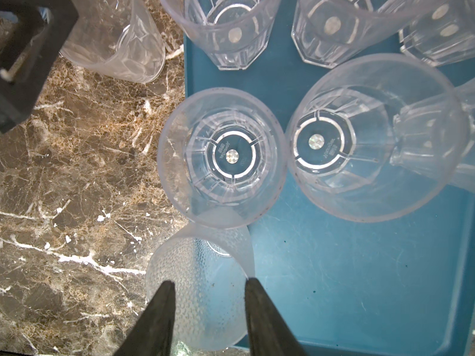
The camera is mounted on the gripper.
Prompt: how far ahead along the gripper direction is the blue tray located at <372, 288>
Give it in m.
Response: 0.07 m more.

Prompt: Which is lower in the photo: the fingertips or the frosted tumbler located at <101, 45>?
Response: In the photo, the fingertips appear lower than the frosted tumbler located at <101, 45>.

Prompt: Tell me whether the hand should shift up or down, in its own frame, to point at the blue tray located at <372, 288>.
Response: To aim directly at the blue tray located at <372, 288>, the end effector must shift, in its own frame, down.

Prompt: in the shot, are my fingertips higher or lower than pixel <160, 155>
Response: In the shot, the fingertips appear lower than pixel <160, 155>.

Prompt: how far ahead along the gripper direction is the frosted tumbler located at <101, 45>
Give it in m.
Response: 0.20 m more.

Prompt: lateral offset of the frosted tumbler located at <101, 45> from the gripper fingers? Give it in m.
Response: 0.13 m to the left to line up with the frosted tumbler located at <101, 45>.

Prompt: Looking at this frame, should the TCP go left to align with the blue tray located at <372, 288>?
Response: no

